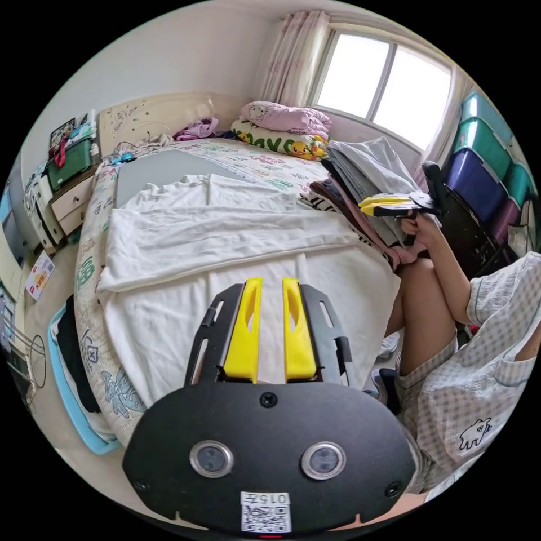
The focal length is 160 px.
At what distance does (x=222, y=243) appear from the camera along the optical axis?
0.284 metres

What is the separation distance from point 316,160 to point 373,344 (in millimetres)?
1483

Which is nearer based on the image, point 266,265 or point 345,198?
point 266,265

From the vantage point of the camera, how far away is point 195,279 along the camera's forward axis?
23.1cm

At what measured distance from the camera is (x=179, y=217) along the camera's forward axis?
1.058 feet

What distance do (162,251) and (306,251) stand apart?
28.1cm

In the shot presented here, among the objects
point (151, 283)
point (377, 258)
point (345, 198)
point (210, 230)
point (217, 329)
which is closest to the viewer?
point (217, 329)

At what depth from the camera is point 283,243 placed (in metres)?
0.311

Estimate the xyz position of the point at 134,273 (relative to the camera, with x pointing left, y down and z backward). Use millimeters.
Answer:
(243, -2, -216)

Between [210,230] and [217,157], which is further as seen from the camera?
[217,157]

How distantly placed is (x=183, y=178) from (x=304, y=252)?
0.487 meters

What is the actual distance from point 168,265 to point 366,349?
364 mm

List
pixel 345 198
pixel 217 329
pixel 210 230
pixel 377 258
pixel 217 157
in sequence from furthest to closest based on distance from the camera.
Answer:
1. pixel 217 157
2. pixel 345 198
3. pixel 377 258
4. pixel 210 230
5. pixel 217 329

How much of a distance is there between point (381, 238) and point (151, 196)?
2.289 ft

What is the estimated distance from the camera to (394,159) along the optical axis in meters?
0.392

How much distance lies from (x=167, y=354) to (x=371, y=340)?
0.314 m

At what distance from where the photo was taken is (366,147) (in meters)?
0.389

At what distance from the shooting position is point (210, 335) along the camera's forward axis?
0.245 ft

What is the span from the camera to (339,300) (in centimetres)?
25.6

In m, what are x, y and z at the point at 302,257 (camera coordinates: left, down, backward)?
(-0.057, -0.032, -0.293)

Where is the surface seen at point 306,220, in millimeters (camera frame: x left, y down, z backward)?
(-87, -137, -381)

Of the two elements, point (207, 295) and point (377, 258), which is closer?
point (207, 295)

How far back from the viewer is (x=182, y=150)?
846mm
